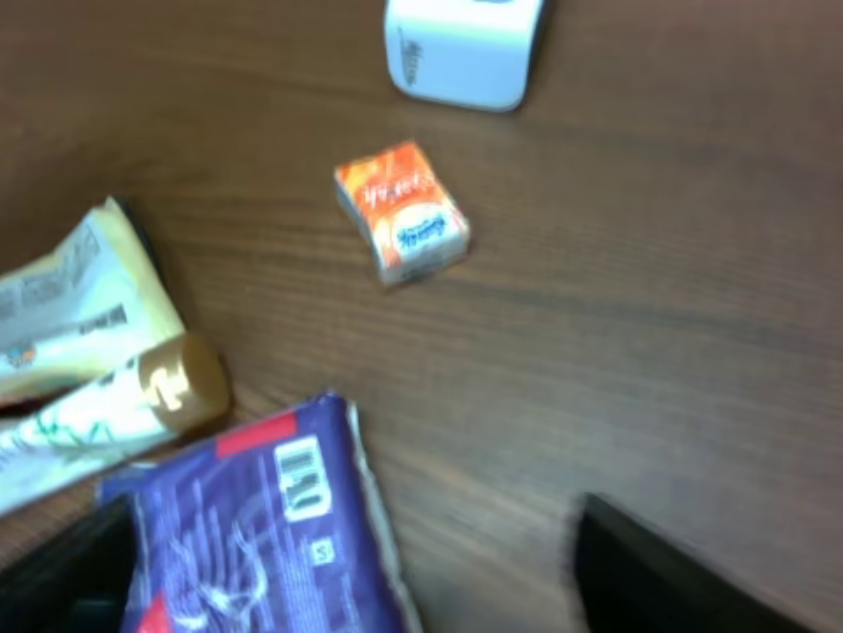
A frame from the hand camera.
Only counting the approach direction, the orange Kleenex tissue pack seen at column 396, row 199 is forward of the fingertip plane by 239 millimeters.
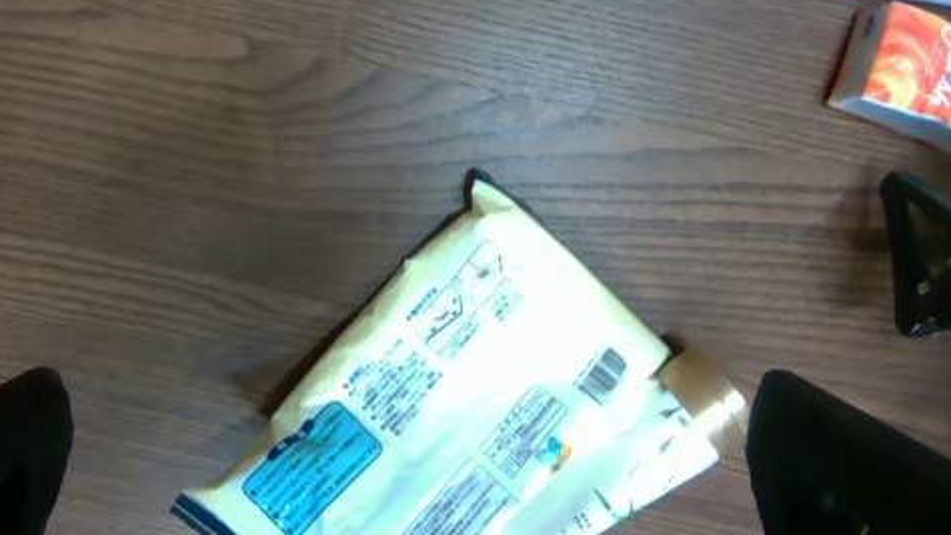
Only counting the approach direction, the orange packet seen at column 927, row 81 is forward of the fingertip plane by 233 millimeters.
